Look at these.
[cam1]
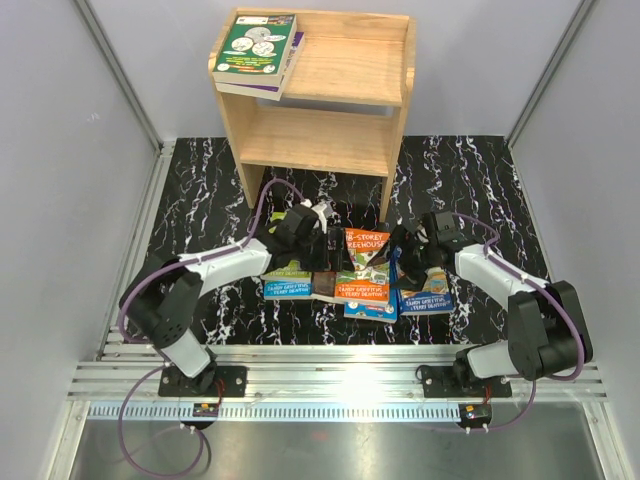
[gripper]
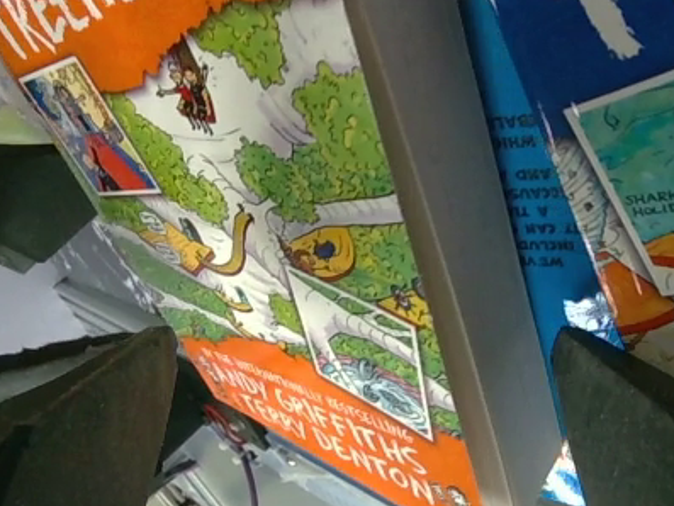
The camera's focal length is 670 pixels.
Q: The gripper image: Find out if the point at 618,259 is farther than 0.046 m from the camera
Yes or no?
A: Yes
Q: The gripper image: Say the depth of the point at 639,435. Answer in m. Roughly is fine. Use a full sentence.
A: The point at 639,435 appears at a camera distance of 0.10 m.
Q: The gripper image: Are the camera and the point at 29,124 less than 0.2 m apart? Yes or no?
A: No
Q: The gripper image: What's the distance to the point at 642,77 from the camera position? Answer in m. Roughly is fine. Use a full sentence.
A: Seen from the camera, the point at 642,77 lies at a depth of 0.09 m.
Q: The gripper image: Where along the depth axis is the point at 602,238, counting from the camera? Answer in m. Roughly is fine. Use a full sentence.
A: The point at 602,238 has a depth from the camera of 0.11 m.
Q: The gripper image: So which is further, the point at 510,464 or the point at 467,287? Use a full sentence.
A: Comparing the point at 510,464 with the point at 467,287, the object at greater depth is the point at 510,464.
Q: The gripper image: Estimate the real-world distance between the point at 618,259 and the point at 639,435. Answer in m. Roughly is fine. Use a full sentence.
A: The vector from the point at 618,259 to the point at 639,435 has a length of 0.03 m.
